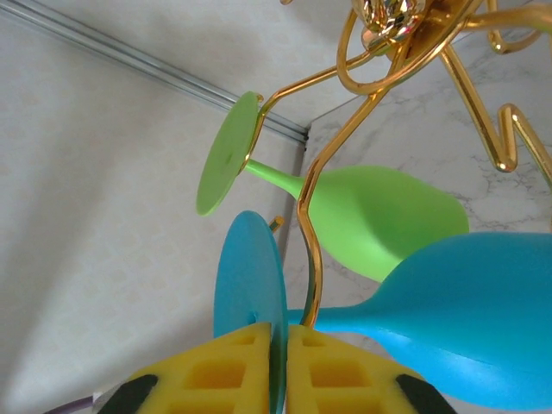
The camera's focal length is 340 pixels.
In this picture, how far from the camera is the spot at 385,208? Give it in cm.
20.8 centimetres.

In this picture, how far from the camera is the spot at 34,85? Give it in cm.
59.0 centimetres.

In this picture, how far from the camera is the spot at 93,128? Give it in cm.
63.1 centimetres.

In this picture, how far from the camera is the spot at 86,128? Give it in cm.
62.5 centimetres.

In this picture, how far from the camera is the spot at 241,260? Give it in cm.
13.1 centimetres.

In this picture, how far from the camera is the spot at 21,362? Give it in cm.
54.5 centimetres.

